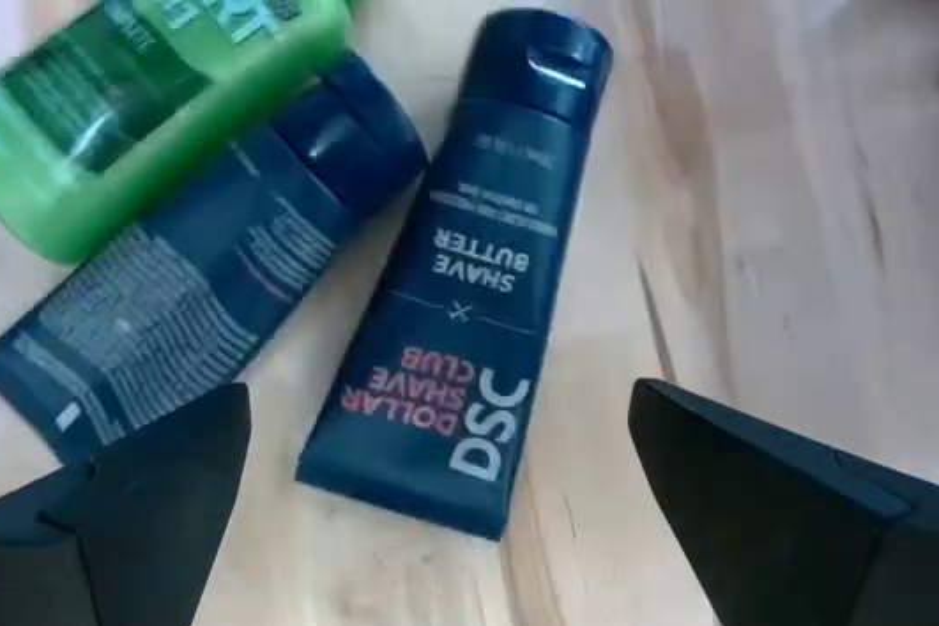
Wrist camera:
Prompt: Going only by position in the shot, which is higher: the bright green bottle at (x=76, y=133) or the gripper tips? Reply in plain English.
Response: The bright green bottle at (x=76, y=133) is higher in the shot.

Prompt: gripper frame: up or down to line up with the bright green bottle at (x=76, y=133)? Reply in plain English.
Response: For pointing at the bright green bottle at (x=76, y=133), the required vertical shift in the gripper's own frame is up.

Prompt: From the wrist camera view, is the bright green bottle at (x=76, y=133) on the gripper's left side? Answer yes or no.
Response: Yes

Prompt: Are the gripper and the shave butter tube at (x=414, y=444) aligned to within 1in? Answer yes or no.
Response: Yes

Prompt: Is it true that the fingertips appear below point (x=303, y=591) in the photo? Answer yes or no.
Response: No.

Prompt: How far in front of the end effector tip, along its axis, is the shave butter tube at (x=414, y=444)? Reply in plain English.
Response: Ignoring sideways offset, the shave butter tube at (x=414, y=444) is ahead of the fingertips along the tool axis by 6mm.

